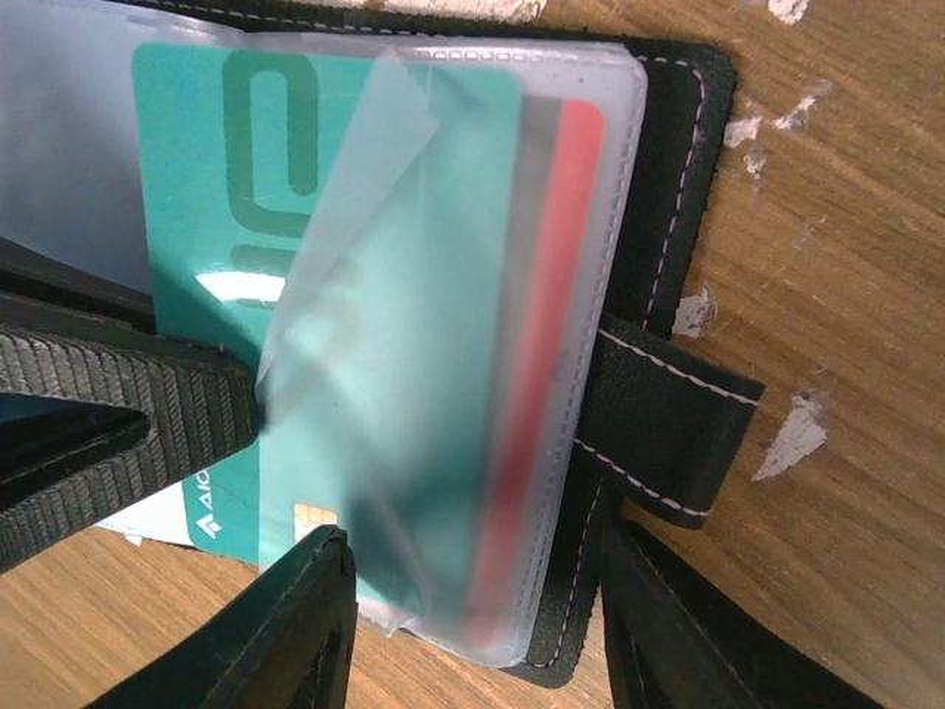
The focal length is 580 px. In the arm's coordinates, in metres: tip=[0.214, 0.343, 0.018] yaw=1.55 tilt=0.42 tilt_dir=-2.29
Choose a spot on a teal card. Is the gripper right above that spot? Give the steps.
Teal card: at (244, 129)
Going straight down, the gripper lands at: (477, 555)
Error right in the picture ≈ -0.030 m
Error up in the picture ≈ 0.066 m
Picture right, in the arm's axes = (cos(yaw), sin(yaw)) = (cos(1.55), sin(1.55)) = (0.021, 1.000)
Picture up, in the arm's axes = (-sin(yaw), cos(yaw)) = (-1.000, 0.021)
Move = error right × picture right + error up × picture up = -0.030 × (0.021, 1.000) + 0.066 × (-1.000, 0.021) = (-0.067, -0.029) m
New position = tip + move = (0.214, 0.343) + (-0.067, -0.029) = (0.147, 0.314) m
Length of the move = √((-0.067)² + (-0.029)²) = 0.073 m
Lined up (within 0.02 m)? 0.073 ≥ 0.02, so no
